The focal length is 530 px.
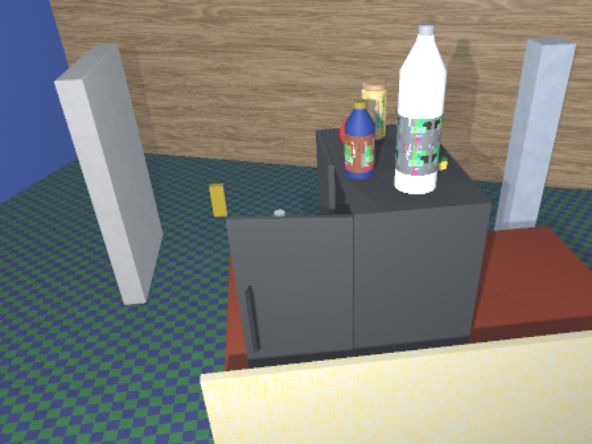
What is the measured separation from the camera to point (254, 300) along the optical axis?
3.680 feet

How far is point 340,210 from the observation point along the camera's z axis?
5.016 feet

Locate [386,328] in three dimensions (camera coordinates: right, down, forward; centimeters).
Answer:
(20.6, 24.2, 116.6)

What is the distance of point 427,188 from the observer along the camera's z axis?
1.086 metres

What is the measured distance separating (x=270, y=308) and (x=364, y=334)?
22.4 centimetres

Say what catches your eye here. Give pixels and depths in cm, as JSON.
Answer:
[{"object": "jar", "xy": [375, 103], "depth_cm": 132.0}, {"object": "bottle", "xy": [360, 142], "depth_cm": 112.7}]

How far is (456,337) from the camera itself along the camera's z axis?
3.934 ft

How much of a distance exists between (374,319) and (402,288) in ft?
0.316

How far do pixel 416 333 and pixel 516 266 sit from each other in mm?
627

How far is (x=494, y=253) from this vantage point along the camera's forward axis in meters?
1.706

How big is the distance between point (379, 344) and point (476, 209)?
0.379 m

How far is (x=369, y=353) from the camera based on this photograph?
3.928 feet

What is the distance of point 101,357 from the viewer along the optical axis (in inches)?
106.21

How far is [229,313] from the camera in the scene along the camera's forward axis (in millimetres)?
1511

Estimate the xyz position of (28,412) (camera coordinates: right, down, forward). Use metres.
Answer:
(-1.204, 0.868, 2.400)
